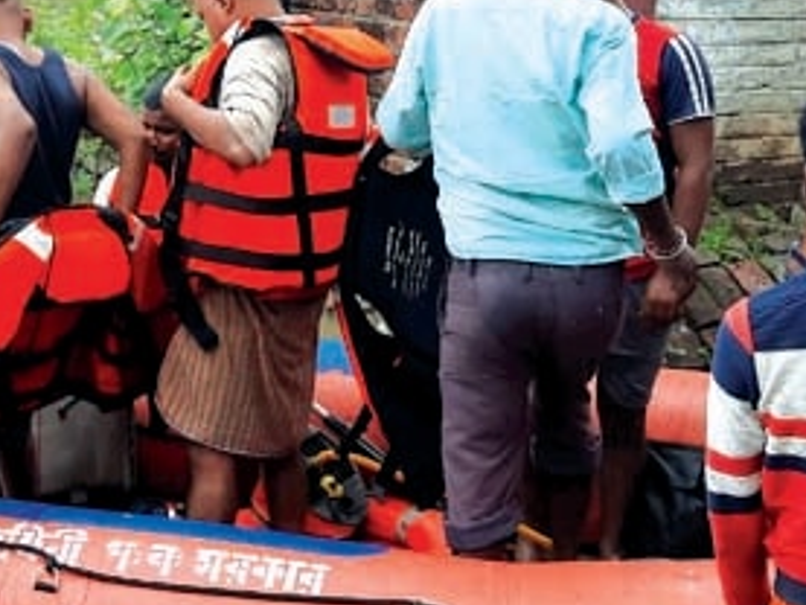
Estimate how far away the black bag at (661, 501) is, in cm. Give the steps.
Endpoints: (666, 444), (666, 558)
Real span ≈ 27.5 cm
Span in the image = 558 − 444 = 114 px
Focal length ≈ 1590 px
Depth = focal length × real span / span in the image = 1590 × 27.5 / 114 = 383.6 cm
